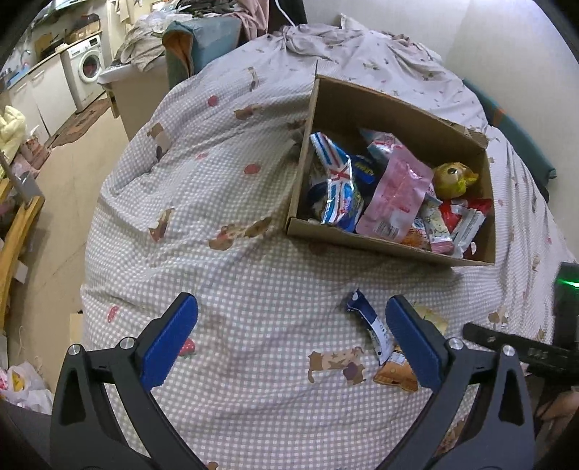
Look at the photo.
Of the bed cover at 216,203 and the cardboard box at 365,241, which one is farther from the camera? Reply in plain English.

Of the two, the cardboard box at 365,241 and the bed cover at 216,203, the farther is the bed cover.

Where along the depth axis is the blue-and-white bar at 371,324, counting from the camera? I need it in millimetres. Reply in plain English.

In camera coordinates, the blue-and-white bar at 371,324 has a depth of 210 millimetres.

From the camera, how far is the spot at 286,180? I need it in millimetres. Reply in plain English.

From the look of it, the spot at 286,180 is 312 millimetres from the camera.

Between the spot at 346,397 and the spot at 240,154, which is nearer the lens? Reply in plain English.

Comparing how far the spot at 240,154 and the spot at 346,397 are from the camera, the nearer is the spot at 346,397.

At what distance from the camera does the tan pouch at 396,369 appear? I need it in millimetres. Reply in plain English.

Looking through the camera, the tan pouch at 396,369 is about 188 millimetres away.

